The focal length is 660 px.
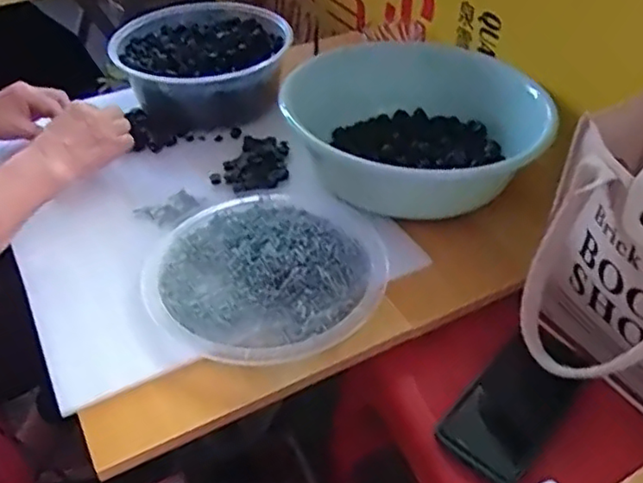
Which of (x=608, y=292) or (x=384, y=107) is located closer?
(x=608, y=292)

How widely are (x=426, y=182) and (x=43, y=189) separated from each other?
0.383 m

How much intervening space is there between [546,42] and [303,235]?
3.318 ft

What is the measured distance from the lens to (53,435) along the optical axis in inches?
36.71

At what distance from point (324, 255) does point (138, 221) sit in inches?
8.48

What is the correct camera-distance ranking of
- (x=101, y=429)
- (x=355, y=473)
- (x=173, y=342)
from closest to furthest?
(x=101, y=429) → (x=173, y=342) → (x=355, y=473)

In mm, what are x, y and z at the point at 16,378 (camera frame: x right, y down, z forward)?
(-346, 155, 746)

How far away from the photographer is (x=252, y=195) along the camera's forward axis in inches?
28.64

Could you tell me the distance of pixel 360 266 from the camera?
25.49 inches

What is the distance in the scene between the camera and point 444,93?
2.838 ft

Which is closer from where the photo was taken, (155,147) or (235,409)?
(235,409)

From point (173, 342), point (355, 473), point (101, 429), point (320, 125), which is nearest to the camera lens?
point (101, 429)

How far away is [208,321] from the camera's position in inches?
23.60

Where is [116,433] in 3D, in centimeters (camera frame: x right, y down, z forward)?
(-16.6, 15.6, 53.2)

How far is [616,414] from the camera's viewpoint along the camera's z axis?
0.571 metres

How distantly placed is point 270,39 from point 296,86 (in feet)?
0.498

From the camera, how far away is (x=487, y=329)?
666 mm

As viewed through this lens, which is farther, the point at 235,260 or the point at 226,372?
the point at 235,260

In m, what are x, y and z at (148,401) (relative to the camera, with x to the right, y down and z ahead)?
(-0.145, 0.135, 0.552)

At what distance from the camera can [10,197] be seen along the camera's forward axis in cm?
65.1

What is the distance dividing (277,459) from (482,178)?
417mm

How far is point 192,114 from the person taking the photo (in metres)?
0.822

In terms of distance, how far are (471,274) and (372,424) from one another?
1.021 ft
